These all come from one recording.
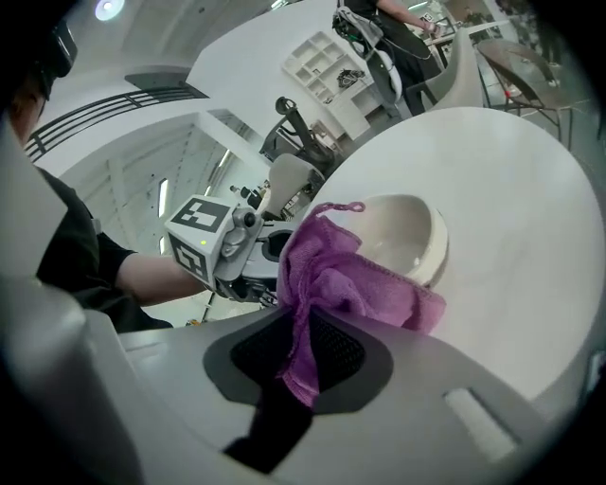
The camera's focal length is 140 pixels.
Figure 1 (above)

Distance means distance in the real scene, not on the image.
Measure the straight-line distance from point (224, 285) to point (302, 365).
10.5 cm

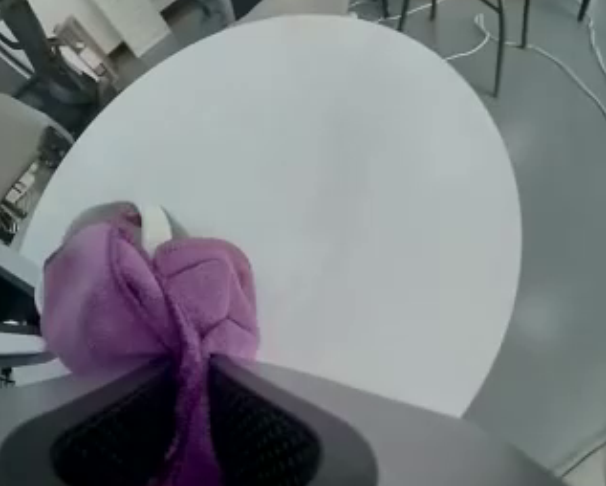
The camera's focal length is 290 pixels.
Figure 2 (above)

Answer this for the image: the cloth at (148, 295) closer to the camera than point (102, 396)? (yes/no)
No

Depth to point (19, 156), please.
58.6 cm

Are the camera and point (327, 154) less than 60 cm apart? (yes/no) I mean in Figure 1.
No

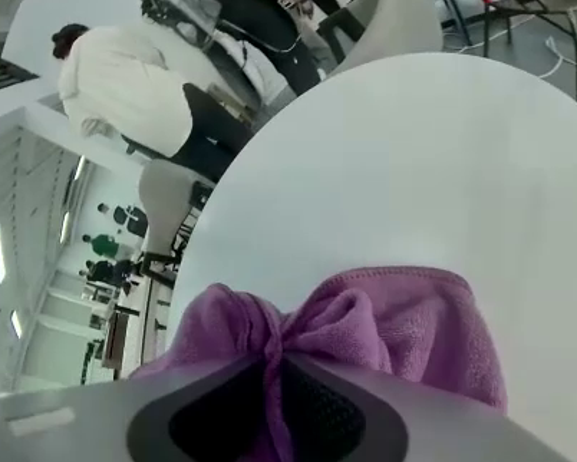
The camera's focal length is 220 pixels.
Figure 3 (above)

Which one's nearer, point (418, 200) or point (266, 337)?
Point (266, 337)

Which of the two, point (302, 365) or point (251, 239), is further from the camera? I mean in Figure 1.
Point (251, 239)

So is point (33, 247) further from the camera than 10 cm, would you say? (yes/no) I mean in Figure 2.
Yes

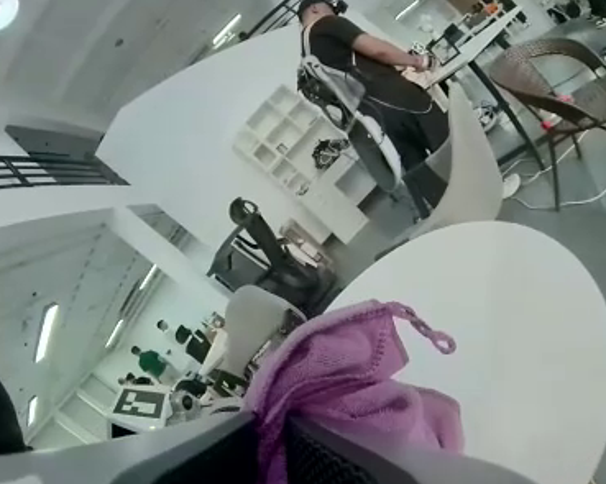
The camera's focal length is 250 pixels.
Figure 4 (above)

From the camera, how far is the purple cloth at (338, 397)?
9.7 cm

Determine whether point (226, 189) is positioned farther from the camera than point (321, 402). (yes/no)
Yes

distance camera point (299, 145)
360.6 cm

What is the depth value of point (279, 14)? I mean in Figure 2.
36.7 cm

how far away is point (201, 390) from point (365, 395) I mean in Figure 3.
5.7 cm

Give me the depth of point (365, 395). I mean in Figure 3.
6.0 cm

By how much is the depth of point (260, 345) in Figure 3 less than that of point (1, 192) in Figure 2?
51.8 cm

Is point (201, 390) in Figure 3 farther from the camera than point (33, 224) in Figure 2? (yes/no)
No

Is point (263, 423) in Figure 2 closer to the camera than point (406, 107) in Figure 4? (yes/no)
Yes

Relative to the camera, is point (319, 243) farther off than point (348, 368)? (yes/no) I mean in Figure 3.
Yes

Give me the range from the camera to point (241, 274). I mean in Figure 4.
246.8 cm

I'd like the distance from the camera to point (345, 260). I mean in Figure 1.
11.1 cm

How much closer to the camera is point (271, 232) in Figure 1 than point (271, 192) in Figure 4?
351.7 cm

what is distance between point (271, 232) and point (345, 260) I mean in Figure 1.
10.6 cm

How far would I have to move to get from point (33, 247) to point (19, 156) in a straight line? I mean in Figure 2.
69.9 cm

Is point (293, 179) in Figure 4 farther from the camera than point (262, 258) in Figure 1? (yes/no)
Yes

